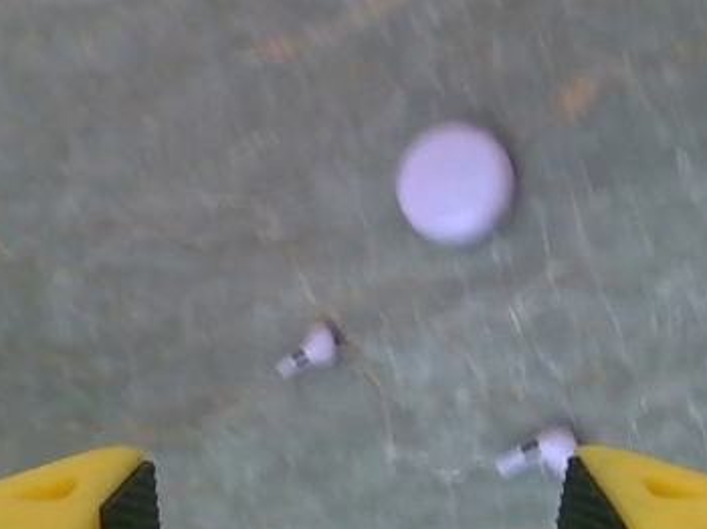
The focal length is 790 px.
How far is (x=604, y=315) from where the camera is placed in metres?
0.298

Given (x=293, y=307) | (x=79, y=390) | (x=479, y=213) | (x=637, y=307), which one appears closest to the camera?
(x=637, y=307)

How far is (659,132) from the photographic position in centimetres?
29.8

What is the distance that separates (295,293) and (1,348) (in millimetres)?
215

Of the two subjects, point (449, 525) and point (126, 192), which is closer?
point (449, 525)

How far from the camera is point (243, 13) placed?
426 mm

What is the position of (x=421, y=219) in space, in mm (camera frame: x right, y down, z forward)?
(28, -19, 324)

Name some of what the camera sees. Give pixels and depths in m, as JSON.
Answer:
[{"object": "shut round lilac case", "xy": [455, 184], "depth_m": 0.318}]

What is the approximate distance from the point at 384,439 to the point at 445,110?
14.4 cm

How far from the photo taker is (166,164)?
0.435 m

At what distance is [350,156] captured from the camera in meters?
0.372

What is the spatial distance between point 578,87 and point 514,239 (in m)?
0.068

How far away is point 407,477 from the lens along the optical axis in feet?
1.076

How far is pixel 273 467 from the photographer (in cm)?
36.2

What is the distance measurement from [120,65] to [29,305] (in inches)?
6.05

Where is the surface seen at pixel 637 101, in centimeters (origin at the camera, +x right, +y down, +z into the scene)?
(11.2, -6.4, 30.5)

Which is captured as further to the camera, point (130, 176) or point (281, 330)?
point (130, 176)

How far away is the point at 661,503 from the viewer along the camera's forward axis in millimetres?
76
